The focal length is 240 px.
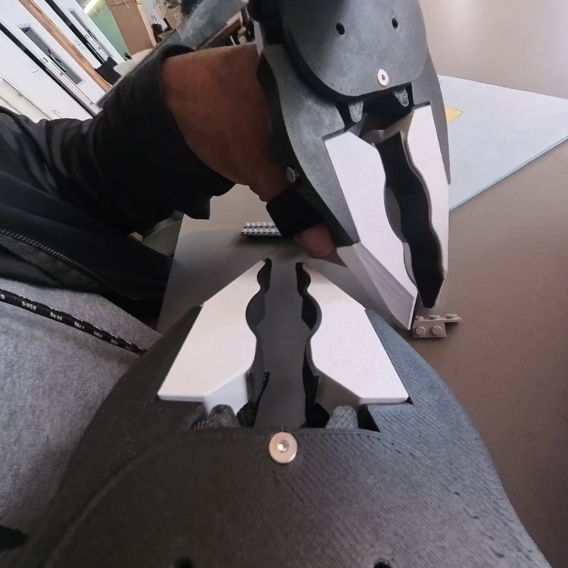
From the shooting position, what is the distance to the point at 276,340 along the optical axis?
185 millimetres

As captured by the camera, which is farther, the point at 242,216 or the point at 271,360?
the point at 242,216

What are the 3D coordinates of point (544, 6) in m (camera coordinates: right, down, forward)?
(0.238, -0.254, 0.218)

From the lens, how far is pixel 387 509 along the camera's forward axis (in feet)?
0.140

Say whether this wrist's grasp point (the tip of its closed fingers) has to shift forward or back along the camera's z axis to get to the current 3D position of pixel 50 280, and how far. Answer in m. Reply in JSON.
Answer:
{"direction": "forward", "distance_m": 0.046}

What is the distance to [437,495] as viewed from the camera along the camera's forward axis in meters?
0.045

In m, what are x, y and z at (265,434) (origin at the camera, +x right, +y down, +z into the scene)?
(-0.004, 0.033, 0.053)

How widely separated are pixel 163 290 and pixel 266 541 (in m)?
0.311

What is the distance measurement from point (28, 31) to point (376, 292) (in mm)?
6563

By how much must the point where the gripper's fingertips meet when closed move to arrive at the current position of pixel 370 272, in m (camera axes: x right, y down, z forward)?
(0.041, 0.010, -0.046)

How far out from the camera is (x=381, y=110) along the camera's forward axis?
111 mm

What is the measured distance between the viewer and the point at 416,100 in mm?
109

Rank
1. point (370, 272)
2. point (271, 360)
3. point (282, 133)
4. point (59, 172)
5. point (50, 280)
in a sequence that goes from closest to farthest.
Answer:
1. point (282, 133)
2. point (370, 272)
3. point (271, 360)
4. point (50, 280)
5. point (59, 172)

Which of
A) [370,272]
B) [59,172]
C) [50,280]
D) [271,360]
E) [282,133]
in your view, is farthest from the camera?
[59,172]

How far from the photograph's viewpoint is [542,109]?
0.170 m

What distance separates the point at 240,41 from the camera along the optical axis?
398.8 cm

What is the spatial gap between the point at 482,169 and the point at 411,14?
11.7 cm

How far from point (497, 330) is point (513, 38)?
28.2 cm

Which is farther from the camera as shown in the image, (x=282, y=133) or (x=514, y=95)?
(x=514, y=95)

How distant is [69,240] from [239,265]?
0.154 meters

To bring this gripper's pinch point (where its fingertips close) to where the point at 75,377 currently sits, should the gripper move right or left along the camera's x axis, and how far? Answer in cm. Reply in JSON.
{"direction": "left", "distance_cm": 15.7}

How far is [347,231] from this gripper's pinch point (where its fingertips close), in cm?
6.5

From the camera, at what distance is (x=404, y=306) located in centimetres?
11.9

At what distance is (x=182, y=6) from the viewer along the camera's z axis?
3.801ft

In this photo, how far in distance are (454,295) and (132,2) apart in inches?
109.92

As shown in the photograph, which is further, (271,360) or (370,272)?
(271,360)

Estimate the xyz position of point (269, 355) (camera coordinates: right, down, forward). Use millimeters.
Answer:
(-11, 54, 181)
